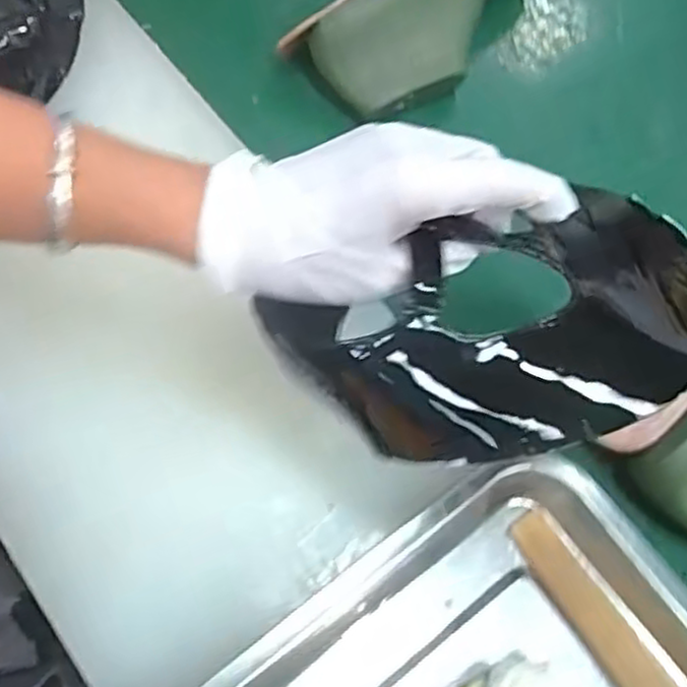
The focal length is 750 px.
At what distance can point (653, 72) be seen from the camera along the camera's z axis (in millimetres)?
603

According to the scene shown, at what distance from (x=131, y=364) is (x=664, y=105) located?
0.456 m

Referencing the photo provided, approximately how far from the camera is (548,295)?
1.047ft

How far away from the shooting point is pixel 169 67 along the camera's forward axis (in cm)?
50.6

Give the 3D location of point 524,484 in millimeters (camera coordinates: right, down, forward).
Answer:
(95, 74, 406)

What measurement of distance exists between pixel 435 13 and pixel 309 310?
0.329 m

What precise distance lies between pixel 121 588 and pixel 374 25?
40.9 cm

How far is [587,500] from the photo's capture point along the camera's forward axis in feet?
1.306

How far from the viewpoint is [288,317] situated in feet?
1.037

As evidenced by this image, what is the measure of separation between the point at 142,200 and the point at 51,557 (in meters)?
0.209

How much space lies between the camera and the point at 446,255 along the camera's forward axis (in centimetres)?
31.7

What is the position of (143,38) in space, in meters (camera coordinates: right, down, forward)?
(-0.141, -0.216, 0.508)

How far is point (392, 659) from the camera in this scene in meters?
0.379

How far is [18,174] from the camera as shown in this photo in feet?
0.913

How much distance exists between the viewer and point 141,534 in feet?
1.285

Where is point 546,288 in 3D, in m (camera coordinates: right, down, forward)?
(0.086, -0.025, 0.322)

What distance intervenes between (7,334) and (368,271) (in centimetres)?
24.0

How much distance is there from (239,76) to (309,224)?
0.373 meters
